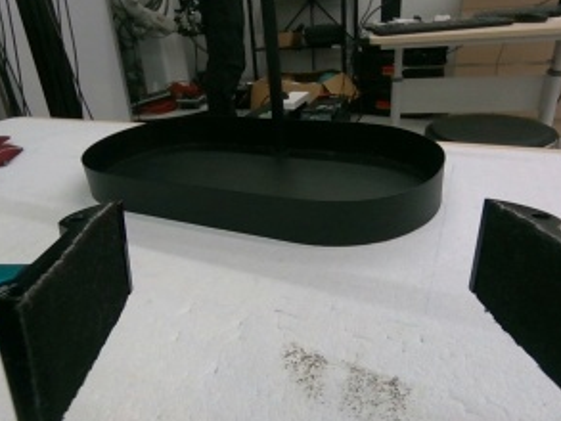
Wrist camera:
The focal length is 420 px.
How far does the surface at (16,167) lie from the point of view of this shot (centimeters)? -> about 42.2 centimeters
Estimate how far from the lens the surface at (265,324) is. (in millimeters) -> about 194 millimeters
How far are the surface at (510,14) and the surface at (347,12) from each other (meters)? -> about 1.726 meters
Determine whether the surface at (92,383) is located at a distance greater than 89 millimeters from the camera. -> yes
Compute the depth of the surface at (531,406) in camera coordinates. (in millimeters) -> about 151 millimeters
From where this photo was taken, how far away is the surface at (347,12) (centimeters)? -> about 296.8 centimeters
